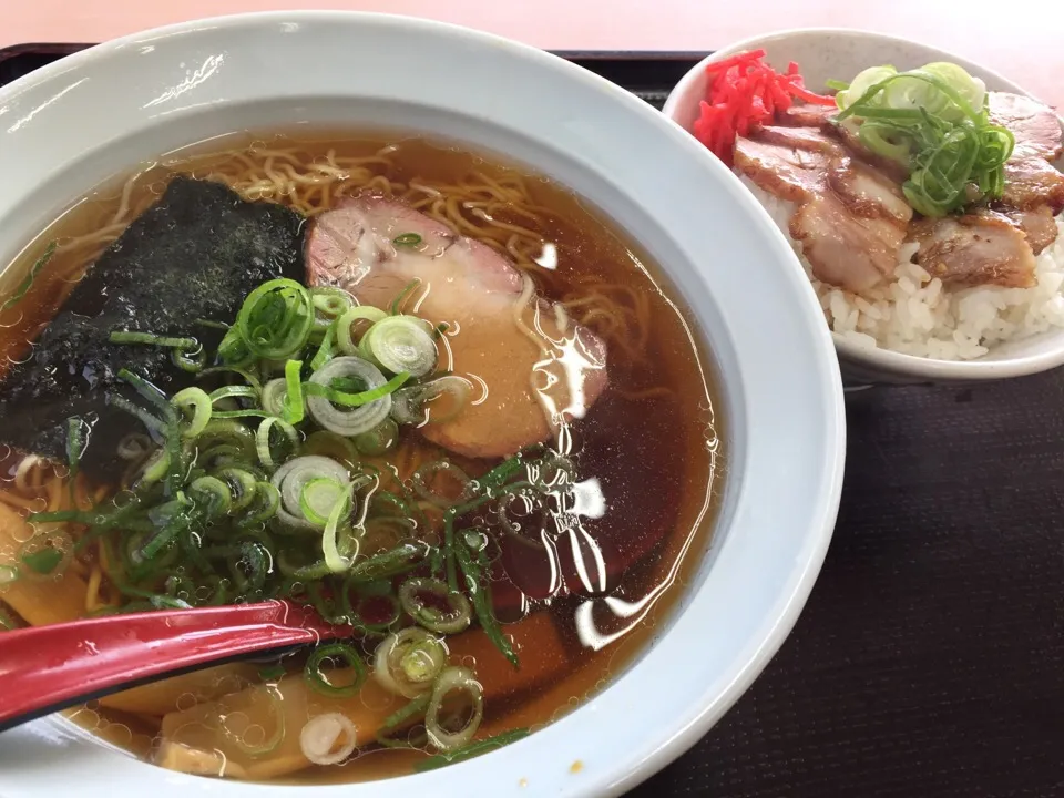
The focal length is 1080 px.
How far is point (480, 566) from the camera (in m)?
0.220
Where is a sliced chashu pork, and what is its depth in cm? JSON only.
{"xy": [468, 318], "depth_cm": 25.4}
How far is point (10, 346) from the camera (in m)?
0.235
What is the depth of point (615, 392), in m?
0.248
